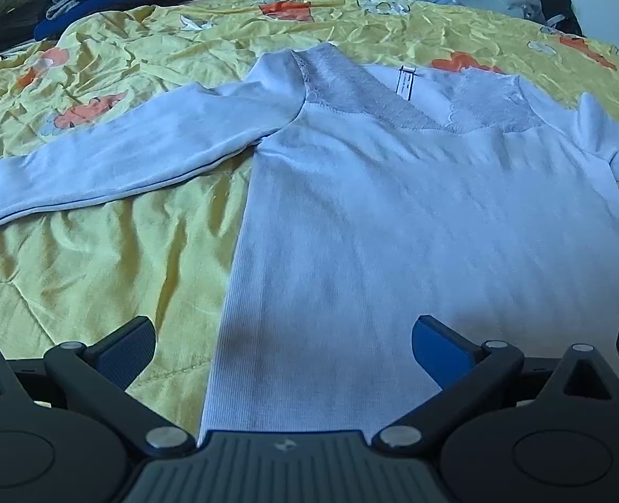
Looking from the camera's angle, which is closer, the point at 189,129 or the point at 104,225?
the point at 104,225

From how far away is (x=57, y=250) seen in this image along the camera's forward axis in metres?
0.21

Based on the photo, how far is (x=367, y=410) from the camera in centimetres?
15.9

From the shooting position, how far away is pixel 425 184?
0.845 feet

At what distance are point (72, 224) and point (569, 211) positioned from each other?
0.34 metres

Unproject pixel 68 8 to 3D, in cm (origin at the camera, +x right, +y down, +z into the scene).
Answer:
(-45.0, -45.3, 54.7)

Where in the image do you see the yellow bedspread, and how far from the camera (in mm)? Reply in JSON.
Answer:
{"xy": [76, 275], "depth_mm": 200}

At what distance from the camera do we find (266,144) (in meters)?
0.27

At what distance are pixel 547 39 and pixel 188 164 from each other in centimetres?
70.6

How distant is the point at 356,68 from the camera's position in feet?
1.21

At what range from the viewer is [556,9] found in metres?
1.35

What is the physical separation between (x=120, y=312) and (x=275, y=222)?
0.10 metres

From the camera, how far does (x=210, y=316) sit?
0.19m

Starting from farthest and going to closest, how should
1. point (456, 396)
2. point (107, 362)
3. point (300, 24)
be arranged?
1. point (300, 24)
2. point (107, 362)
3. point (456, 396)

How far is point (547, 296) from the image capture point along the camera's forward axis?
0.20m

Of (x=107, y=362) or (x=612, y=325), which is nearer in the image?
(x=107, y=362)

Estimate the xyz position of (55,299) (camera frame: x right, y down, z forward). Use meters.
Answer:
(-0.140, 0.029, 0.188)

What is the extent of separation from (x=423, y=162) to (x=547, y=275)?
0.393ft
